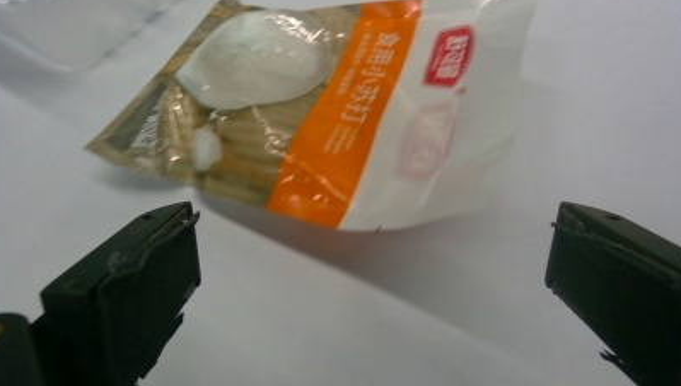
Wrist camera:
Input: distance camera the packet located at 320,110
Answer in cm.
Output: roughly 18.7 cm
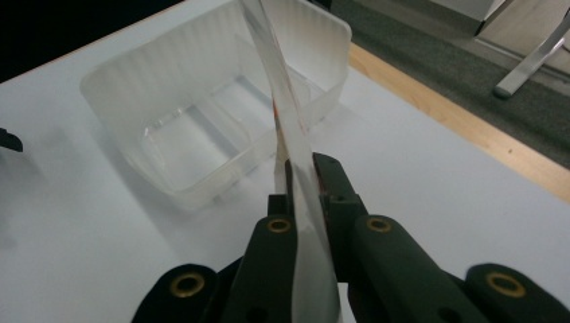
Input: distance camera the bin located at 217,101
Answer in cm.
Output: roughly 36.0 cm
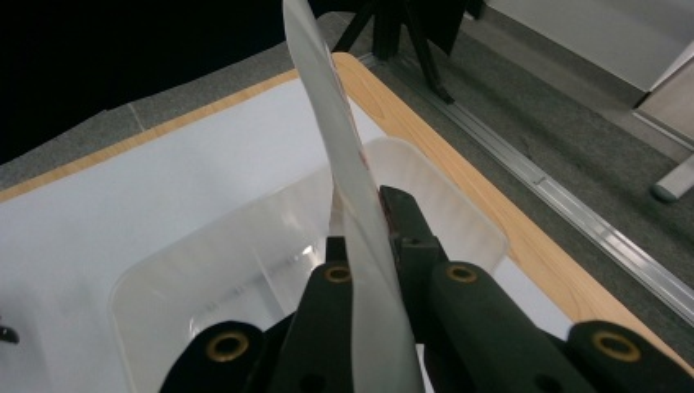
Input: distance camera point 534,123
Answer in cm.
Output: roughly 127.0 cm
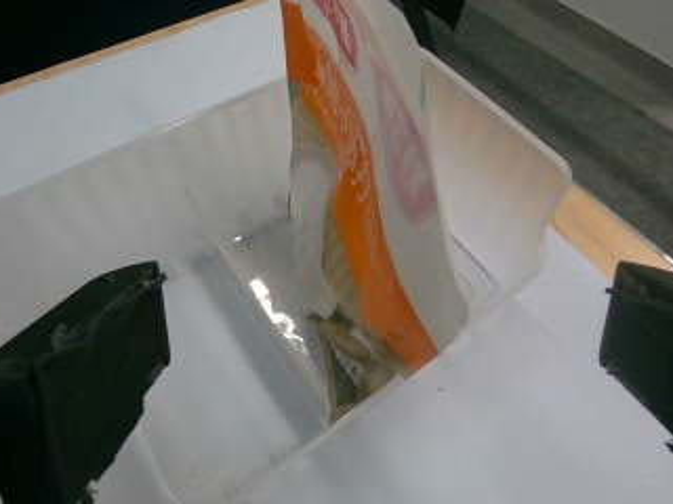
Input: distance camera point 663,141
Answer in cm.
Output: roughly 122.2 cm
